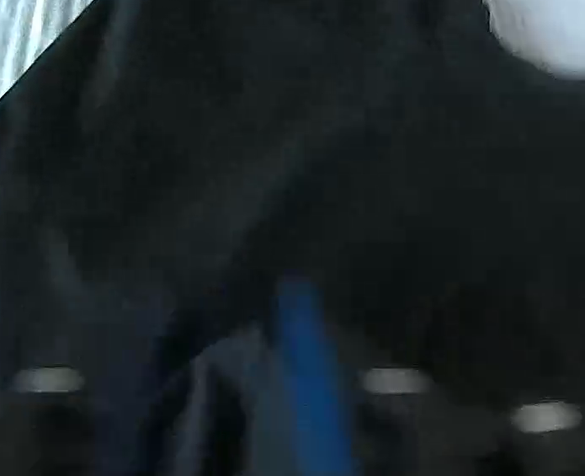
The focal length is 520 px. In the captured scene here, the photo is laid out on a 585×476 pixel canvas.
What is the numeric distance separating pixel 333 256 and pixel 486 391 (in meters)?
0.089

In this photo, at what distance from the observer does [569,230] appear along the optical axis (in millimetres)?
222

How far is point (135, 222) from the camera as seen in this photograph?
0.566 feet

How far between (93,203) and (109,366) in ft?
0.188

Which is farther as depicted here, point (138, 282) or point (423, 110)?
point (423, 110)

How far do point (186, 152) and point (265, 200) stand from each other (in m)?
0.034

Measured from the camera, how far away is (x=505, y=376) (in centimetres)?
20.1

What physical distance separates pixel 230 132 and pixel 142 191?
0.130 feet

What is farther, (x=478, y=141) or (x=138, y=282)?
(x=478, y=141)

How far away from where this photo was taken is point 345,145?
198 millimetres

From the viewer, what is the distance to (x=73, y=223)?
16.7 centimetres

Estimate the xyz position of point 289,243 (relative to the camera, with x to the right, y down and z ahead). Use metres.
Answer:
(-0.001, 0.002, 0.185)

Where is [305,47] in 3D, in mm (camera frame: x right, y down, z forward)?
(7, -78, 201)

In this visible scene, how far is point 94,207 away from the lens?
170 millimetres

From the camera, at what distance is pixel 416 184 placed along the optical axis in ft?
0.668

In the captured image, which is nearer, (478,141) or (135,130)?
(135,130)

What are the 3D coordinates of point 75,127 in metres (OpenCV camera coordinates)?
(-0.079, -0.039, 0.171)

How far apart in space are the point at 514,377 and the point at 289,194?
12.6cm

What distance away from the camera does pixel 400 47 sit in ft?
0.697

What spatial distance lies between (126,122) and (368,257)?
0.103 metres

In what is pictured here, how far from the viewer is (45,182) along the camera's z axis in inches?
6.56
